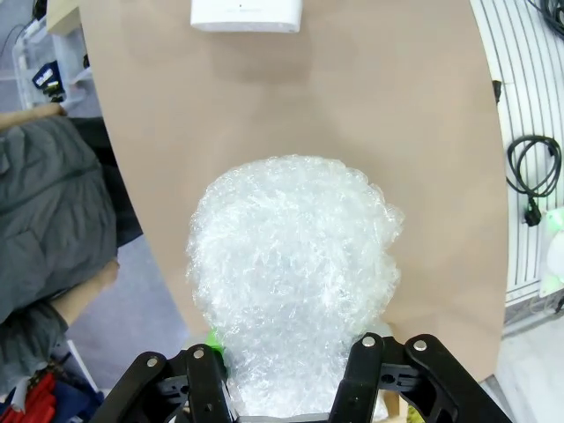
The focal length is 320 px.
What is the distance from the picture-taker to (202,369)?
9.3 cm

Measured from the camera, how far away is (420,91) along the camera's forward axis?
0.396 m

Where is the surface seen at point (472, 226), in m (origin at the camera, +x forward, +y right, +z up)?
(0.451, 0.301, -0.015)

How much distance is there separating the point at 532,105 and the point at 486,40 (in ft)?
0.552

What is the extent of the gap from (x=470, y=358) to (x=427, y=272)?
0.846 feet

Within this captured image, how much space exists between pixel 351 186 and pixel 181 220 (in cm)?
42.0

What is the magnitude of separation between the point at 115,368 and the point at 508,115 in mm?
2653

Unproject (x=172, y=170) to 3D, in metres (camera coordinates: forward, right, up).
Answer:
(0.468, -0.172, 0.071)

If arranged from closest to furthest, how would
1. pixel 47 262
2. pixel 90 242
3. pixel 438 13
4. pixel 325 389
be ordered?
1. pixel 325 389
2. pixel 438 13
3. pixel 47 262
4. pixel 90 242

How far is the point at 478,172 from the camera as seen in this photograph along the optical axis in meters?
0.423

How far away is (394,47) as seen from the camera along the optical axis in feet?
1.243

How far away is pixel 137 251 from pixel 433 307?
5.022 ft

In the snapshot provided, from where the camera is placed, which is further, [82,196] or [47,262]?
[82,196]

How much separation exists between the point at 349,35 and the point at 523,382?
1.704 meters

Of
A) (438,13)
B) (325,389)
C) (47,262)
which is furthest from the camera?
(47,262)

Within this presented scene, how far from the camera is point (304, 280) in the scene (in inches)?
4.14

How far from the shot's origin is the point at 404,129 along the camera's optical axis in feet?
1.365

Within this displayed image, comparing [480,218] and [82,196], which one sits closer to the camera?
[480,218]

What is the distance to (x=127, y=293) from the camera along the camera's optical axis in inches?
67.91

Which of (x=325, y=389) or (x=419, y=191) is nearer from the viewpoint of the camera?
(x=325, y=389)

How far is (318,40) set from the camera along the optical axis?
38.8 cm

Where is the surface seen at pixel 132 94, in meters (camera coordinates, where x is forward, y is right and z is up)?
(0.432, -0.234, 0.188)

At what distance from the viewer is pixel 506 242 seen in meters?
0.455
